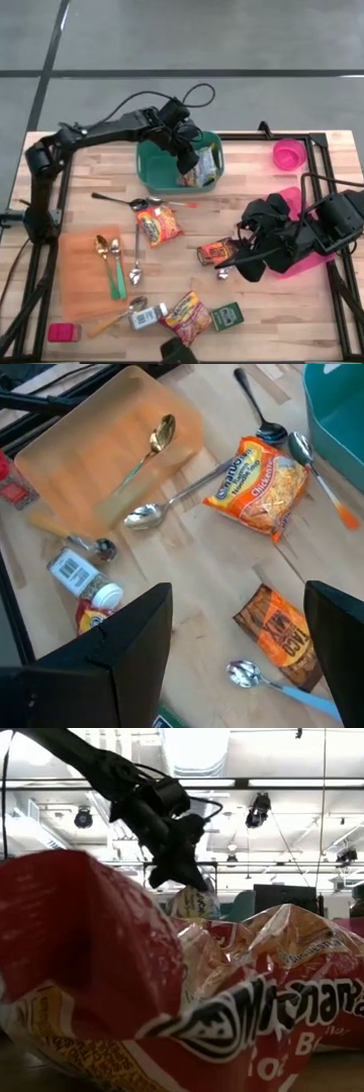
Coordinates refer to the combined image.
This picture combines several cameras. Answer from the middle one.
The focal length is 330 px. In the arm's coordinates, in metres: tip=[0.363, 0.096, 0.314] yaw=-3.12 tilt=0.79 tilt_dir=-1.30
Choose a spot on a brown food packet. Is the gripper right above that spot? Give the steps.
Brown food packet: at (277, 629)
Spot straight below the gripper: (285, 658)
Gap right in the image ≈ -0.006 m
Gap up in the image ≈ 0.033 m
Image right, in the arm's axes = (cos(yaw), sin(yaw)) = (cos(-3.12), sin(-3.12)) = (-1.000, -0.022)
Image up, in the arm's axes = (-sin(yaw), cos(yaw)) = (0.022, -1.000)
Move = gap right × image right + gap up × image up = -0.006 × (-1.000, -0.022) + 0.033 × (0.022, -1.000) = (0.007, -0.033) m
New position = tip + move = (0.363, 0.096) + (0.007, -0.033) = (0.370, 0.063) m
Length of the move = √(0.007² + (-0.033)²) = 0.034 m
Lined up (within 0.02 m)? 0.034 ≥ 0.02, so no
